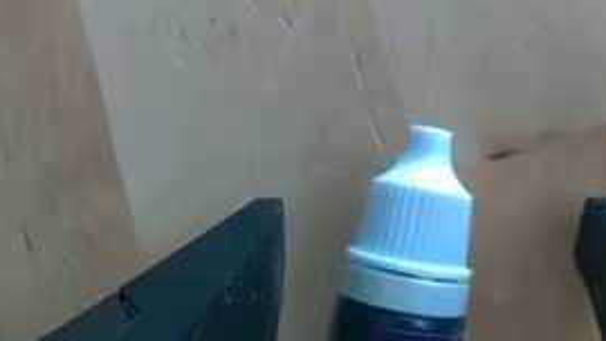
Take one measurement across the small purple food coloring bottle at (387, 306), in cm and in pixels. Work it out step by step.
Real span ≈ 1.7 cm
Opposite edges: (339, 298), (465, 320)
Apparent span = √((465 - 339)² + (320 - 298)²) = 128 px
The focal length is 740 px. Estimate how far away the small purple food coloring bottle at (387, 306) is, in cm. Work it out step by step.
Distance = focal length · real span / apparent span = 740 · 1.7 / 128 = 9.8 cm
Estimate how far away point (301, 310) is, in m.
0.11
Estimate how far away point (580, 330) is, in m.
0.11
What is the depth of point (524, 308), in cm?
10.8
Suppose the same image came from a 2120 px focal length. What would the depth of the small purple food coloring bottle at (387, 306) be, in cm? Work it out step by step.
Distance = focal length · real span / apparent span = 2120 · 1.7 / 128 = 28.2 cm
